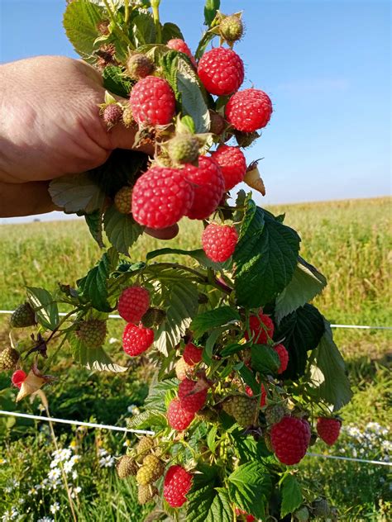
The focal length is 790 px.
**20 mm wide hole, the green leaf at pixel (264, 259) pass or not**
nope

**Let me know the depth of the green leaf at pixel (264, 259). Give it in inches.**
about 15.0 in

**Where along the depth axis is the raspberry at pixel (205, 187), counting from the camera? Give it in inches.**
about 12.5 in

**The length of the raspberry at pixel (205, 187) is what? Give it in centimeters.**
about 2.5 cm

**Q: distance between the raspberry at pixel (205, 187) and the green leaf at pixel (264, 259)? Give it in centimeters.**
about 7.6 cm

